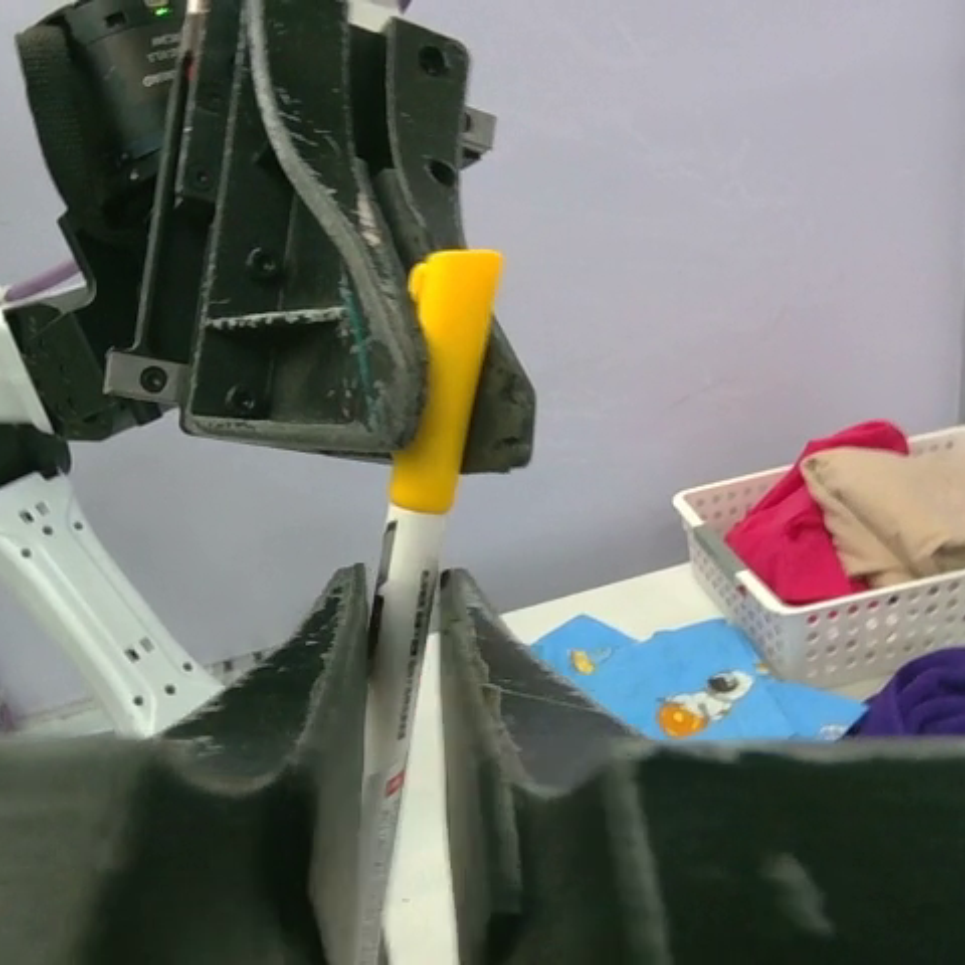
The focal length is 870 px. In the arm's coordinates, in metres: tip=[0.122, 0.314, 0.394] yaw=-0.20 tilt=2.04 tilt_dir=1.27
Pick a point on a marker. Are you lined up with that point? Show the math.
Marker: pixel (451, 286)
Where the gripper would land if it went straight down: (404, 583)
Offset right in the picture ≈ 0.017 m
Offset up in the picture ≈ 0.003 m
Picture right, in the arm's axes = (cos(yaw), sin(yaw)) = (cos(-0.20), sin(-0.20)) = (0.980, -0.199)
Picture up, in the arm's axes = (-sin(yaw), cos(yaw)) = (0.199, 0.980)
Move = offset right * picture right + offset up * picture up = 0.017 * (0.980, -0.199) + 0.003 * (0.199, 0.980) = (0.017, 0.000) m
New position = tip + move = (0.122, 0.314) + (0.017, 0.000) = (0.139, 0.314) m
Length of the move = sqrt(0.017^2 + 0.000^2) = 0.017 m
Lined up (within 0.02 m)? 0.017 < 0.02, so yes
